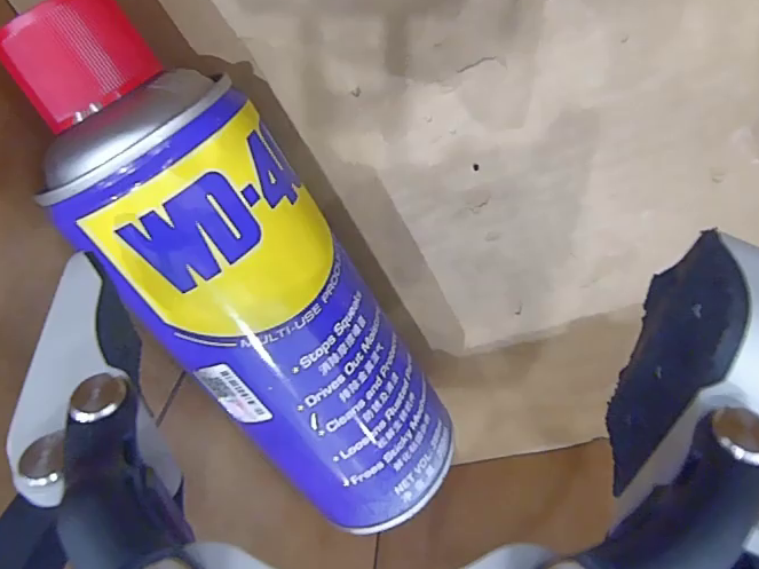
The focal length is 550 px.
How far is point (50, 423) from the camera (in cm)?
8.4
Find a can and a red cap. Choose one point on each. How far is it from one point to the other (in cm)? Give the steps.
Can: at (173, 183), depth ≈ 13.2 cm
Red cap: at (71, 53), depth ≈ 13.0 cm
Difference in the image plane ≈ 4.0 cm
Depth difference = 13.2 - 13.0 = 0.2 cm
Total distance = sqrt(difference in the image plane^2 + depth difference^2) = sqrt(4.0^2 + 0.2^2) = 4.0 cm
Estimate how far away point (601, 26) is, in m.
0.154
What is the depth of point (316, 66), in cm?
17.1
